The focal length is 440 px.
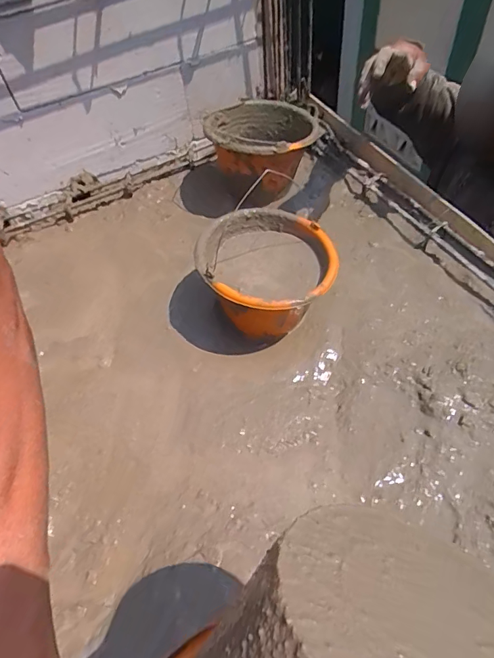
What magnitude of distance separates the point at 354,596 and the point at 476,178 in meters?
1.053

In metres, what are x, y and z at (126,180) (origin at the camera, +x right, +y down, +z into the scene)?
(-0.316, -0.388, 1.146)

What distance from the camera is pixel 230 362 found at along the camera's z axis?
812mm

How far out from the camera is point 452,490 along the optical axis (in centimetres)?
64.9

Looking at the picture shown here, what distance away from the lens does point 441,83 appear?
104.0 cm

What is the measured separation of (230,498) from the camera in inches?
26.31

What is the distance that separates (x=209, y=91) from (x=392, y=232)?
0.590 meters

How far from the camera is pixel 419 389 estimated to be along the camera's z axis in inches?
29.59

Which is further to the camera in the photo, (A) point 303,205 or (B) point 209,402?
(A) point 303,205

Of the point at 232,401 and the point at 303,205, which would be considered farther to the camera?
the point at 303,205

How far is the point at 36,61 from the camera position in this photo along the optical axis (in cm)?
92.0

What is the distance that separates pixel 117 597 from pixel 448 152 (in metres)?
1.168

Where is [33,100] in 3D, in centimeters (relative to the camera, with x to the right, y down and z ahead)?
(-47.0, -50.3, 96.1)

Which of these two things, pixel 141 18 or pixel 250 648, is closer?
pixel 250 648

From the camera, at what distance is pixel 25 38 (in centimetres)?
88.8

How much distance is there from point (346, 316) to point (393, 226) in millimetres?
306

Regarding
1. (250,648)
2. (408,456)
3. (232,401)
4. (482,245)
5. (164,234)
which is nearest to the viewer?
(250,648)

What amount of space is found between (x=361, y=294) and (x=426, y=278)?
0.150 meters

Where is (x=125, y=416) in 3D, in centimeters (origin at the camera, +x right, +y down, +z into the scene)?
(-21.7, 15.5, 77.9)

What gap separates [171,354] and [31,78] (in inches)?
26.47

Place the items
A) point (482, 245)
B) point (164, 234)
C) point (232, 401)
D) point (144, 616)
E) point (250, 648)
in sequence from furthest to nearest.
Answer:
1. point (164, 234)
2. point (482, 245)
3. point (232, 401)
4. point (144, 616)
5. point (250, 648)

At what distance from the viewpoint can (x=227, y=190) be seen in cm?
109.6

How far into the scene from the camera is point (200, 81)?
109.5 centimetres
